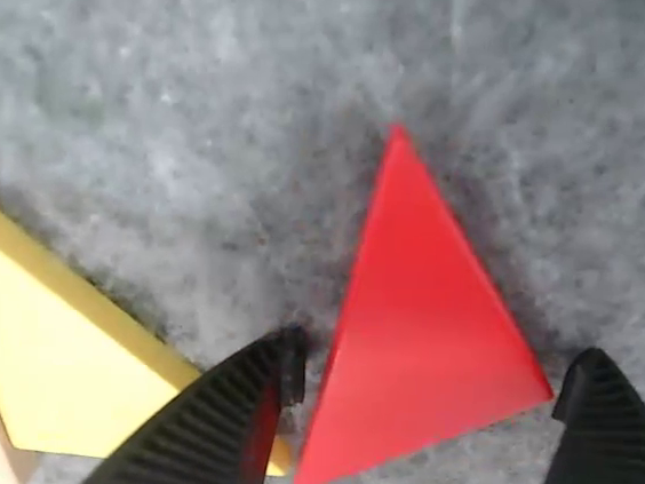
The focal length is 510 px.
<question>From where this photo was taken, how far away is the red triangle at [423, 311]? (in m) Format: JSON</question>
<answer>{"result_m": 0.101}</answer>
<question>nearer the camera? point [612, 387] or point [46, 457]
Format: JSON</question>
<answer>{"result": "point [612, 387]"}</answer>
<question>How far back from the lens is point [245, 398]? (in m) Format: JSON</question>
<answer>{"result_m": 0.097}</answer>
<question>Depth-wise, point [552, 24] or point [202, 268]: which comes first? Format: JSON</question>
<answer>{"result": "point [552, 24]"}</answer>
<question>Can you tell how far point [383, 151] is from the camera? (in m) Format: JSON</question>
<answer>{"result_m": 0.094}</answer>
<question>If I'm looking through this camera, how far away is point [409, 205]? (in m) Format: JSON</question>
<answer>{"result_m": 0.091}</answer>
